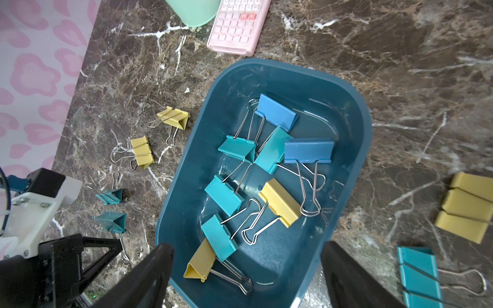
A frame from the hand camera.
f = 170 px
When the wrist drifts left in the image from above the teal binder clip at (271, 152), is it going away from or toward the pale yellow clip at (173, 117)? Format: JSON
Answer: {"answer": "toward"}
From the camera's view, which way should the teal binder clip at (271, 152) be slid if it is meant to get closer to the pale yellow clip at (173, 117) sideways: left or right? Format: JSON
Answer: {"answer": "left"}
